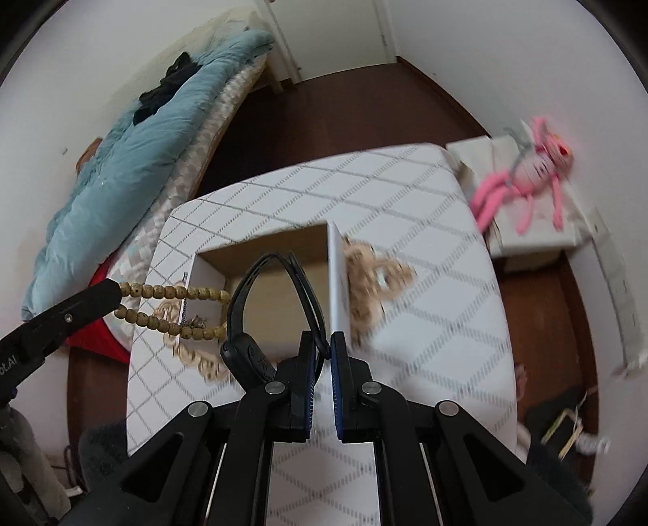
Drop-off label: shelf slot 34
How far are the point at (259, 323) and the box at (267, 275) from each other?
My estimate is 2.5 inches.
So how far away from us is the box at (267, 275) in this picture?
I'd say 12.5 inches.
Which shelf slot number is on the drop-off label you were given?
34
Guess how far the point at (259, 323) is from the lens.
Roughly 11.4 inches.
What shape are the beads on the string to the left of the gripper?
round
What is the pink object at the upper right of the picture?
a stuffed toy
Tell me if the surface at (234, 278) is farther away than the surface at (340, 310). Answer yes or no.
yes
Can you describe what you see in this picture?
A black gripper is over a table with a white patterned cloth, an open box and a string of beads, in a room with a bed under a blue cover and a pink stuffed toy.
